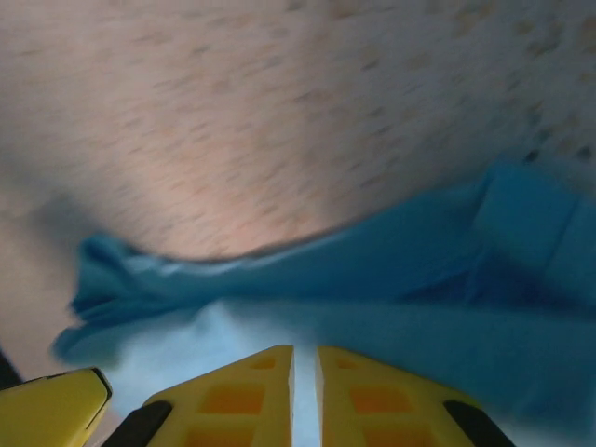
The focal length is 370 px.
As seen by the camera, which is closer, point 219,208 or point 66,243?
point 219,208

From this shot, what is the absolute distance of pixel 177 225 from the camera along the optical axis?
0.487 feet

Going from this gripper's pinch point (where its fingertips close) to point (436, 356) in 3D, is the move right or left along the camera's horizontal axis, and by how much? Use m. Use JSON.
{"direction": "right", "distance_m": 0.028}

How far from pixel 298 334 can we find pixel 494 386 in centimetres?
5.2

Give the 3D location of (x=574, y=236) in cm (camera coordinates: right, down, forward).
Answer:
(5.4, 0.2, 7.0)

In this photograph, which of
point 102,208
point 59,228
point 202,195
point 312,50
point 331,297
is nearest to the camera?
point 312,50

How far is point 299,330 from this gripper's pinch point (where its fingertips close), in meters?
0.014

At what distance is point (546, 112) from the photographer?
69 mm

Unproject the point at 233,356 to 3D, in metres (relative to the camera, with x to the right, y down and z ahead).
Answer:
(-0.023, 0.046, 0.129)

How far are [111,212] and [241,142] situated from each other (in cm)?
9.6

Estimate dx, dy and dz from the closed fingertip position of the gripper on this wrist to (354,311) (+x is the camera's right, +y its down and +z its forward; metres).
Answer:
(0.013, -0.013, 0.001)

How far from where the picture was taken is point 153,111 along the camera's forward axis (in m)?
0.126

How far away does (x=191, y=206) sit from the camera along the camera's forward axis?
13.8 cm

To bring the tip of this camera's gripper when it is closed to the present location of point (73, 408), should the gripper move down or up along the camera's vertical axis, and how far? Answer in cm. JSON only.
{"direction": "down", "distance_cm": 3.4}

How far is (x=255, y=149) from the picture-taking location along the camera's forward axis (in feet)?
0.360

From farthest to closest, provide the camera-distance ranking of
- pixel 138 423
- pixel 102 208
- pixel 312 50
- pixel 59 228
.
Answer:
pixel 59 228
pixel 102 208
pixel 312 50
pixel 138 423

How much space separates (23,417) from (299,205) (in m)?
0.120

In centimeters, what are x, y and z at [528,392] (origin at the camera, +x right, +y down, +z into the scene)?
(4.3, 3.1, 6.8)

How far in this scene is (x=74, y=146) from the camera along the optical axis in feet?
0.537

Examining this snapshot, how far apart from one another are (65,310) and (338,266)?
0.841 feet

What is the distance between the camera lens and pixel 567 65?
2.53 inches

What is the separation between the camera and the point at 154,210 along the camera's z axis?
15.2 centimetres

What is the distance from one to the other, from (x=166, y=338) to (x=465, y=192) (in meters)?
0.128

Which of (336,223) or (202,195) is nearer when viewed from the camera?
(336,223)

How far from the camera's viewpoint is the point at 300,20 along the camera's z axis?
0.086 meters

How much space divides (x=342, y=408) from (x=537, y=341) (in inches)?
1.54

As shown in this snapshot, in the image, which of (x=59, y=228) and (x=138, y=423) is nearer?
(x=138, y=423)
